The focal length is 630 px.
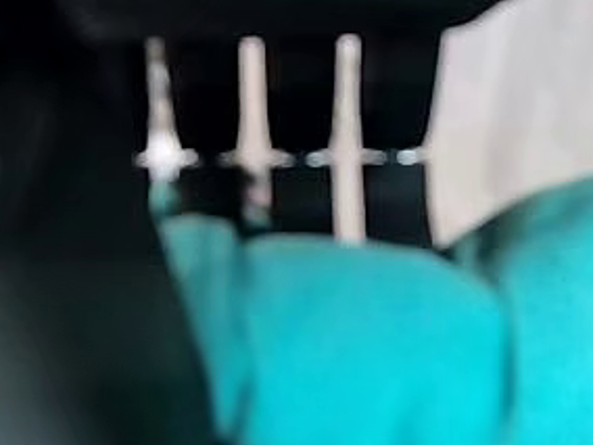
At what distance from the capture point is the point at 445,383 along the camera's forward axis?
10.1cm

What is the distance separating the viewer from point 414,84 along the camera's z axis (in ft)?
0.385

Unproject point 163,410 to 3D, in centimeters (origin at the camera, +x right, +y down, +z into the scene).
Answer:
(-1.9, 2.6, 9.2)

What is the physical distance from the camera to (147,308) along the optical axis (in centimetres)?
8.8

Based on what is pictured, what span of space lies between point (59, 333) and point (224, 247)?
0.034 meters

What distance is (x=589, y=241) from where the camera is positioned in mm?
105

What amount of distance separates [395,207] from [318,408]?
0.161 ft

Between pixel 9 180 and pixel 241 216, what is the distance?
6.6 centimetres

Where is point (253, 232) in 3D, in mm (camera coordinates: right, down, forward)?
(-9, 2, 131)

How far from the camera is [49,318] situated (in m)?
0.078

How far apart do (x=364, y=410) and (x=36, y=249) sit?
0.056 m

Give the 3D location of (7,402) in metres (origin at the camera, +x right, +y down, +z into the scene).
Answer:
(-0.035, 0.021, 0.078)

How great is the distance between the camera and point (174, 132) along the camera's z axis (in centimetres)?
12.8

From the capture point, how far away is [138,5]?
0.252 ft

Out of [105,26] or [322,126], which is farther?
[322,126]

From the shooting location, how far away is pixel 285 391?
102 mm

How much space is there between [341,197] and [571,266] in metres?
0.049

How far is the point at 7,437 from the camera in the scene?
8.0cm
